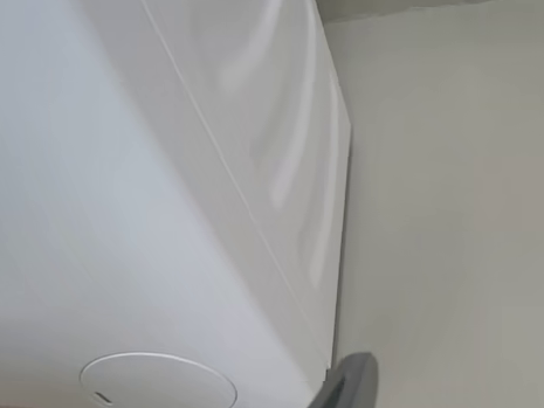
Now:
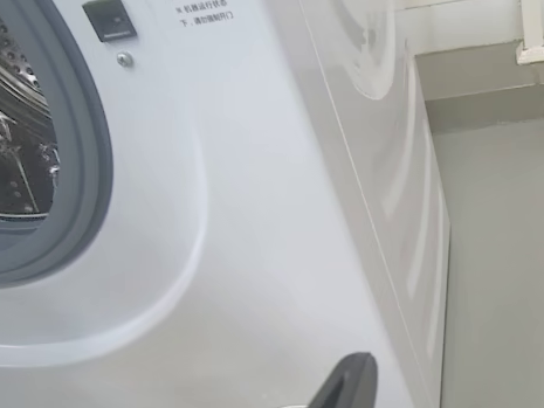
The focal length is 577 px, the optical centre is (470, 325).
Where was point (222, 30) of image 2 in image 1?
out of view
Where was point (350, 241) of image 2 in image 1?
[142, 117]
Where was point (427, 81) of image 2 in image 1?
out of view
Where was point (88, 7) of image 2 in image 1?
out of view
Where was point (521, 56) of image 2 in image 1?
out of view
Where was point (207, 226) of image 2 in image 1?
out of view
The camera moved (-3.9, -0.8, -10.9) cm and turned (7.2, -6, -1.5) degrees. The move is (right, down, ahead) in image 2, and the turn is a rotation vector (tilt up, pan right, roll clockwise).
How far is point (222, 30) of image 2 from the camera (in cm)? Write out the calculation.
In image 1: out of view, so can't triangulate
Estimated depth ~ 30.9 cm
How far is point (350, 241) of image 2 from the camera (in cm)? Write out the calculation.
In image 1: (142, 117)
Lens distortion: small
With the camera's turn undone = (142, 117) rotated by (-7.2, 6, 1.5) degrees = (232, 197)
Shift in x = 232 - 350 = -118 px
Pixels from centre = 232 - 470 = -238 px
Depth = (focal length * move right - pixels from centre * move ahead) / shift = (577 * (-3.9) - (-238) * (-10.9)) / (-118) = (-2250.3 - 2594.2) / (-118) = -4844.5 / (-118) = 41.1 cm
